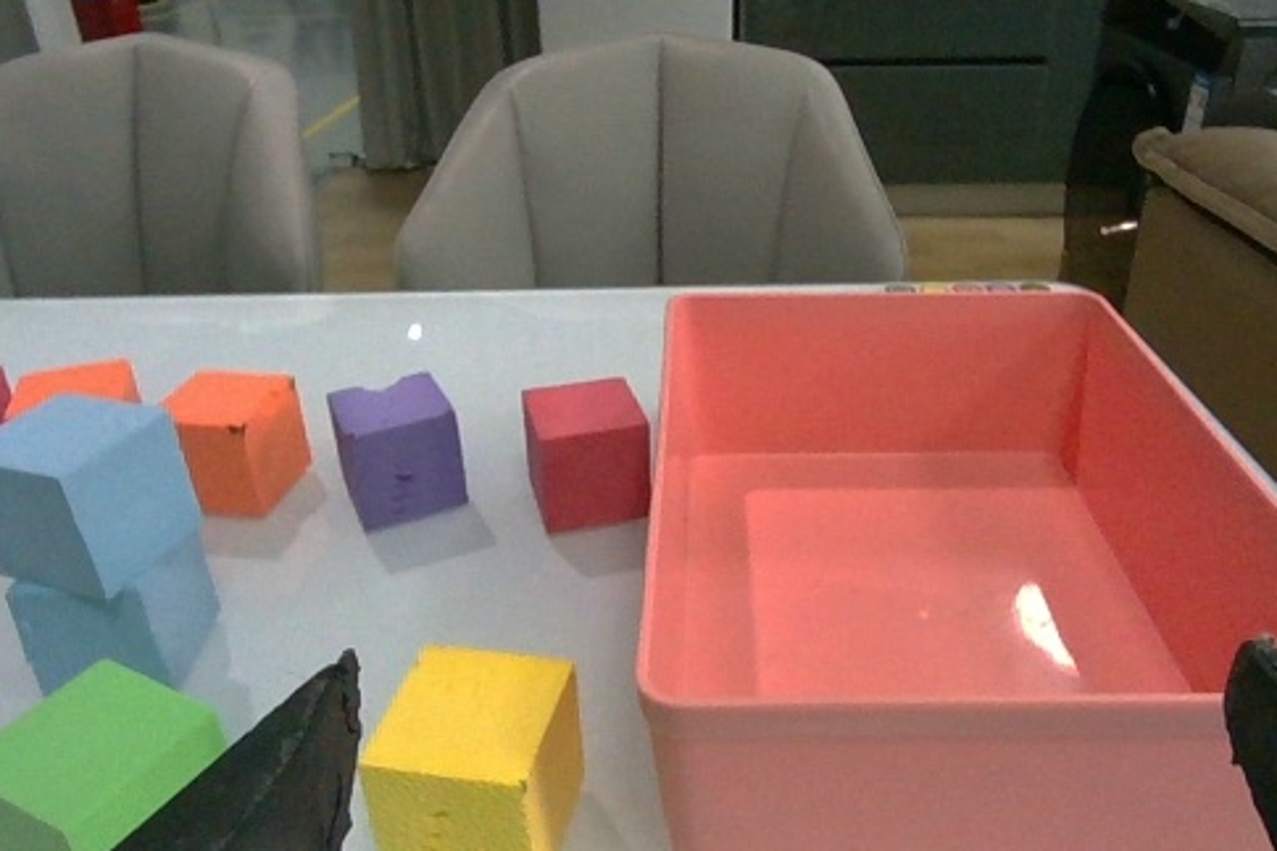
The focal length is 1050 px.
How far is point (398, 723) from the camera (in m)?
0.372
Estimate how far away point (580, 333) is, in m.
0.803
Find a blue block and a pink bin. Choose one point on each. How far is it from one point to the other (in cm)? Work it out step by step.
Blue block: pixel (75, 488), depth ≈ 40.9 cm
Pink bin: pixel (964, 562), depth ≈ 54.5 cm
Gap in the image plane ≈ 39.0 cm
Depth gap = 54.5 - 40.9 = 13.6 cm
Distance = √(gap in the image plane² + depth gap²) = √(39.0² + 13.6²) = 41.3 cm
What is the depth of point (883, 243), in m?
0.983
